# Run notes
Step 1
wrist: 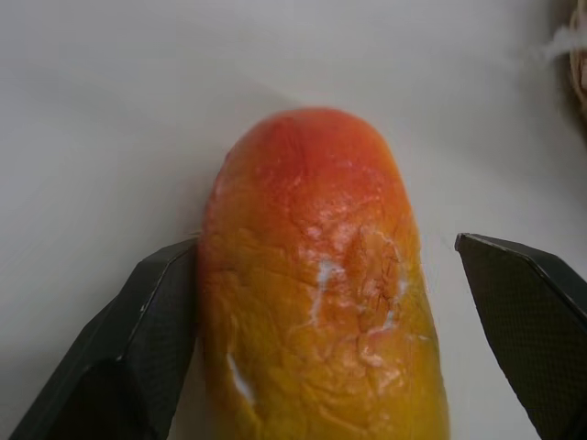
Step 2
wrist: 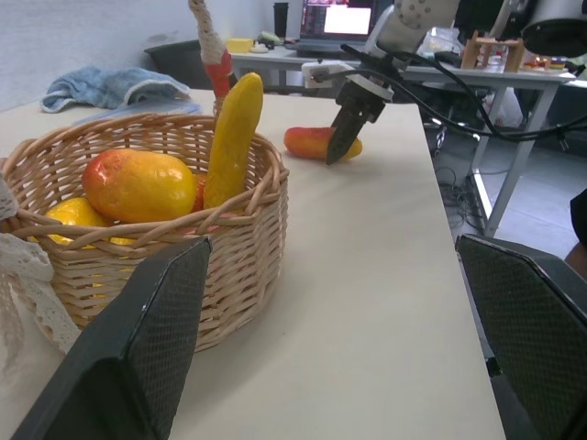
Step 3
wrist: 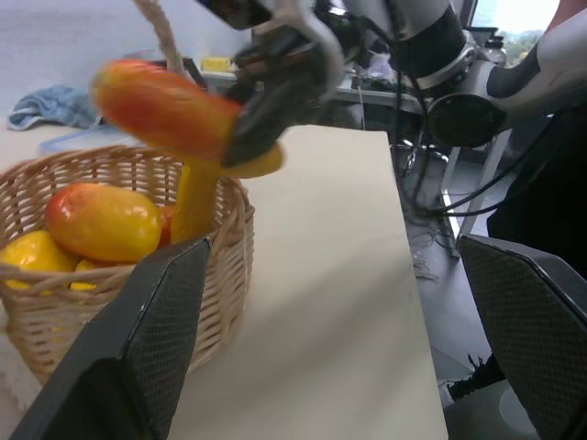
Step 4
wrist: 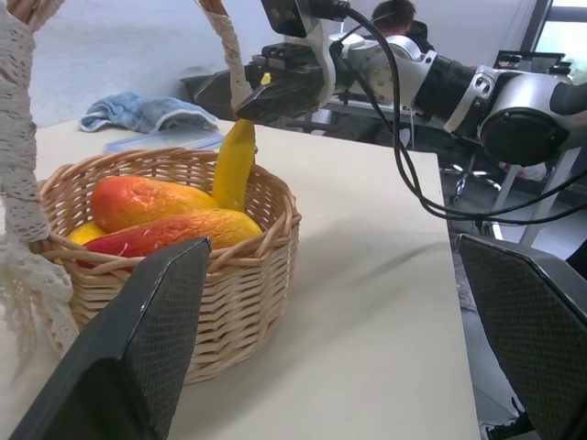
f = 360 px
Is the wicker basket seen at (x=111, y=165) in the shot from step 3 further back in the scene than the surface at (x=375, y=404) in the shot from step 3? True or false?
true

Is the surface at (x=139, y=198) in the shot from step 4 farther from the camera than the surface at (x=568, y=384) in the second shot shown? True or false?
true

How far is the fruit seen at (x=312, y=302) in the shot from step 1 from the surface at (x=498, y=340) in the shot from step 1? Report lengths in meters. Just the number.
0.05

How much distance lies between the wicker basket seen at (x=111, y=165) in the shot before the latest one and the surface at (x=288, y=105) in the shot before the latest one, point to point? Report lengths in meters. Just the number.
0.21

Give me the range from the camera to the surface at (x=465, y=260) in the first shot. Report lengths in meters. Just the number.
0.10

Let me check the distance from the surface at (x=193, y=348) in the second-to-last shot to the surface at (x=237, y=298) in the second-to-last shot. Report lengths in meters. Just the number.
0.17

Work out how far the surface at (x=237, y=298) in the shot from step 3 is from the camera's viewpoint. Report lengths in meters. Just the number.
0.25

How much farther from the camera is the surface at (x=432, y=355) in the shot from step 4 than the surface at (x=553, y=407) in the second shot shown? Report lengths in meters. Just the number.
0.23

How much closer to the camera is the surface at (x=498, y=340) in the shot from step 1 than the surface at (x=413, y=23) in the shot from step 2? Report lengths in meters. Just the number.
0.32

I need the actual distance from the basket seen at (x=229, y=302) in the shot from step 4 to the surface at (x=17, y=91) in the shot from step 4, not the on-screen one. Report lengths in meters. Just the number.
0.14

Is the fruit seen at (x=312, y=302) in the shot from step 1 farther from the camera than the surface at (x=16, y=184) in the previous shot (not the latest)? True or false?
false

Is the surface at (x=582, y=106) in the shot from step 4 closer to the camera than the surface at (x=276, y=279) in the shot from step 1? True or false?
false

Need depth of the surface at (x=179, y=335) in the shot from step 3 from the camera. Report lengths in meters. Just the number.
0.07

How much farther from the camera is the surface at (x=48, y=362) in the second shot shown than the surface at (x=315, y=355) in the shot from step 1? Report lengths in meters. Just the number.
0.16

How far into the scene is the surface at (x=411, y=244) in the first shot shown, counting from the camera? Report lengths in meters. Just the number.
0.09

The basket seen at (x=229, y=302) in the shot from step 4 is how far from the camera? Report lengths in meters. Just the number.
0.21

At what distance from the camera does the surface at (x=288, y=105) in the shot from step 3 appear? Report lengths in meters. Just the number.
0.21

